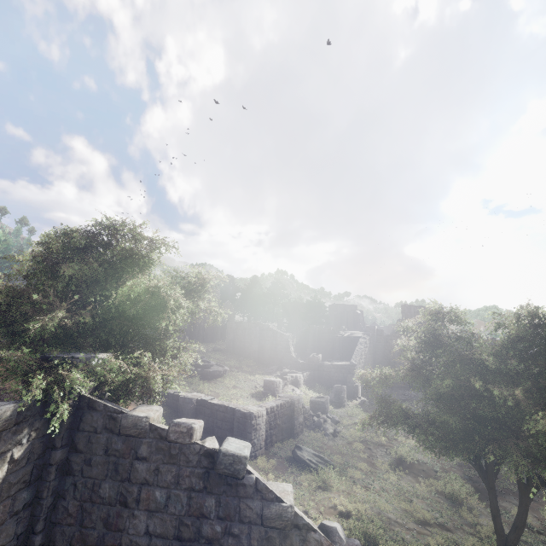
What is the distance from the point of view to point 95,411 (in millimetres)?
6707

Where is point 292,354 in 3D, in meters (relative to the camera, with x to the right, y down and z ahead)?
(2.61, 11.09, 37.16)

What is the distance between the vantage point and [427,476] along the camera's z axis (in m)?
15.9

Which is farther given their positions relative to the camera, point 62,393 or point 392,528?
point 392,528

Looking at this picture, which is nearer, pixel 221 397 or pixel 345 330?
pixel 221 397

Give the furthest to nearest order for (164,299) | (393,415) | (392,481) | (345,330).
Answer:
(345,330), (392,481), (393,415), (164,299)

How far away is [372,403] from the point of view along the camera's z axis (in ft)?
100

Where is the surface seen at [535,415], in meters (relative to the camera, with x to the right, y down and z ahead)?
(8.00, 4.36, 8.33)

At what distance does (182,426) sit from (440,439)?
33.6 feet

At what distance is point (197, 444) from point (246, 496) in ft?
5.09

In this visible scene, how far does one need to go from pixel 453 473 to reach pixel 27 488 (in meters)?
20.1

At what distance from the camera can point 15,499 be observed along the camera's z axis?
223 inches

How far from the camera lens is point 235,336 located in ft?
140

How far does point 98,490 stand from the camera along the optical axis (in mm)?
6281

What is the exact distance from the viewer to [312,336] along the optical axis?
44688mm

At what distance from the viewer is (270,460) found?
48.6ft

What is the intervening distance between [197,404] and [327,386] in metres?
19.8

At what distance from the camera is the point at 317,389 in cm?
3102

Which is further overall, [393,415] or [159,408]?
[393,415]

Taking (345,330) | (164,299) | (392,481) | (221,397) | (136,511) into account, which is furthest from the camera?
(345,330)

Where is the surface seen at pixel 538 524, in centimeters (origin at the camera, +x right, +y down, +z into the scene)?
(1255, 1186, 1289)

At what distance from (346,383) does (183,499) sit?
95.3ft

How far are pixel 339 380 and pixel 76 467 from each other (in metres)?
30.5
